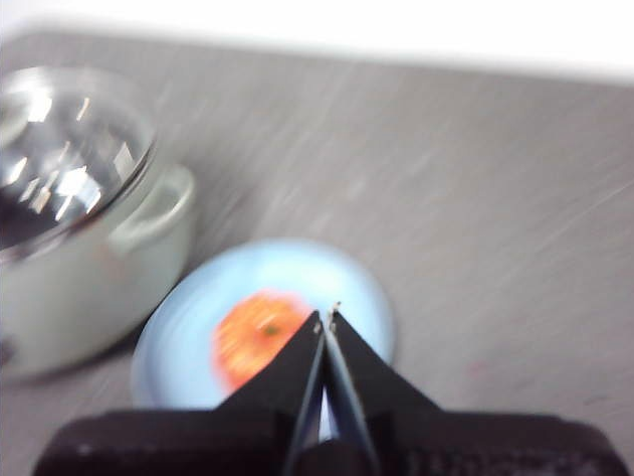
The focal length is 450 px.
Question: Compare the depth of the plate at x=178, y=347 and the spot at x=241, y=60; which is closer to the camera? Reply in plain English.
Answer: Of the plate at x=178, y=347 and the spot at x=241, y=60, the shallower in depth is the plate at x=178, y=347.

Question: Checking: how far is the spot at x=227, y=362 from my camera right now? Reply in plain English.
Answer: Looking through the camera, the spot at x=227, y=362 is about 32.8 centimetres away.

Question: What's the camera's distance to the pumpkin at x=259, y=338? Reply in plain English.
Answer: The pumpkin at x=259, y=338 appears at a camera distance of 33.4 centimetres.

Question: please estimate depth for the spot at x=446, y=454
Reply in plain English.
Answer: Relative to the camera, the spot at x=446, y=454 sits at a depth of 5.3 centimetres.

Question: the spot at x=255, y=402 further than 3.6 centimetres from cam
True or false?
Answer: True.

